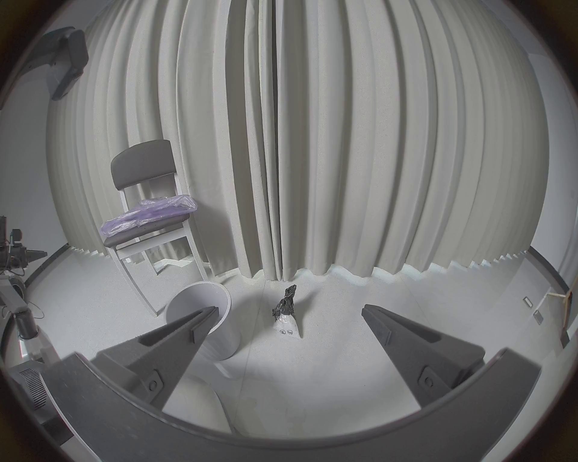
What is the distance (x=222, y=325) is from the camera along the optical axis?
1.249 ft

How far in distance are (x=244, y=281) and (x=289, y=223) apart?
0.43 m

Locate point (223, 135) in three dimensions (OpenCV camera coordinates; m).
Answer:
(-0.262, -0.380, 0.533)

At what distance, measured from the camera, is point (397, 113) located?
0.42m

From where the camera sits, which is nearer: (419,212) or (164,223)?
(164,223)

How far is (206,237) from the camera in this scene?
0.73 metres

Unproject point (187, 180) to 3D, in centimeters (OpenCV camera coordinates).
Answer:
(-44.7, -22.2, 59.2)

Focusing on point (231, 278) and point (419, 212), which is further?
point (231, 278)

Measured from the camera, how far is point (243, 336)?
0.55 meters

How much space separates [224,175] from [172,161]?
38.8 centimetres

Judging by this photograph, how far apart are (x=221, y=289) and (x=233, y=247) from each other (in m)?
0.37

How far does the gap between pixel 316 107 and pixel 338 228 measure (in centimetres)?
54.8

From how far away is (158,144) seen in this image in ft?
2.06

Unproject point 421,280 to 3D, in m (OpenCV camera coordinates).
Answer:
(0.799, 0.293, 0.743)

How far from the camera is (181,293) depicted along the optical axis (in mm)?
463

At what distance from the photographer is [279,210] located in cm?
63.8

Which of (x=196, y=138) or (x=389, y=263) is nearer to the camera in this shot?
(x=196, y=138)

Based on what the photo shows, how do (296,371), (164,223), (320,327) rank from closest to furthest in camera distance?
(296,371) < (164,223) < (320,327)

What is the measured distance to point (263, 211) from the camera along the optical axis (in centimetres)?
63.5

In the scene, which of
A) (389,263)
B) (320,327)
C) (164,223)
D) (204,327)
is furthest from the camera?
(389,263)

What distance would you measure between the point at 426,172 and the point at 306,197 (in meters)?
0.56

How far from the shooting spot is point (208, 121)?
543mm
